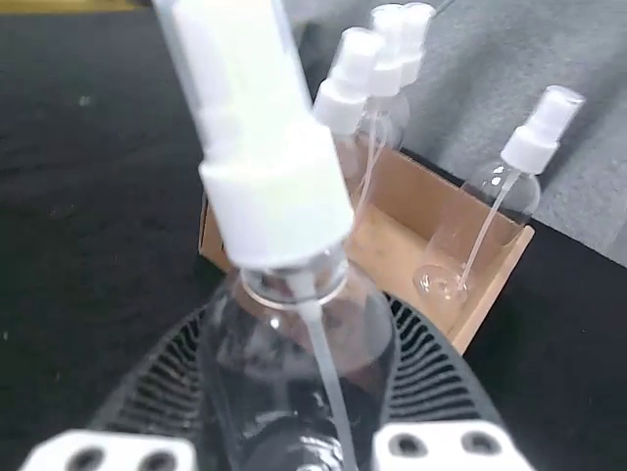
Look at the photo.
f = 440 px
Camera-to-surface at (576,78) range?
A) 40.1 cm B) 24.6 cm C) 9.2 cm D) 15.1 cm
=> A) 40.1 cm
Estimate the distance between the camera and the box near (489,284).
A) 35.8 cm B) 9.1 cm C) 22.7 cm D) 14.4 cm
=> C) 22.7 cm
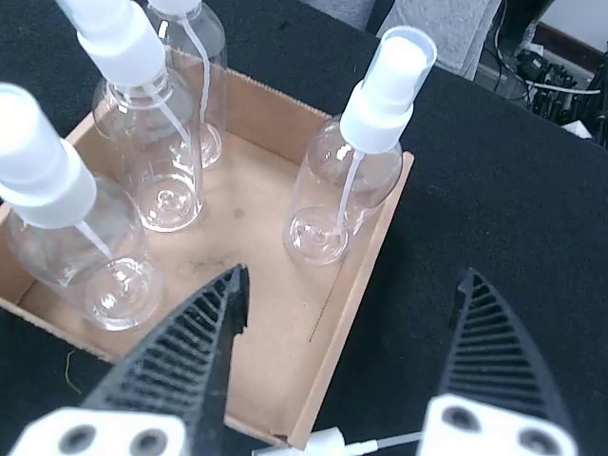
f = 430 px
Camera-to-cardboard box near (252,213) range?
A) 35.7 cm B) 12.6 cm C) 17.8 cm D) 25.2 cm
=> D) 25.2 cm
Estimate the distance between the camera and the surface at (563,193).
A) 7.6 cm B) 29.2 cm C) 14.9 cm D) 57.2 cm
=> B) 29.2 cm
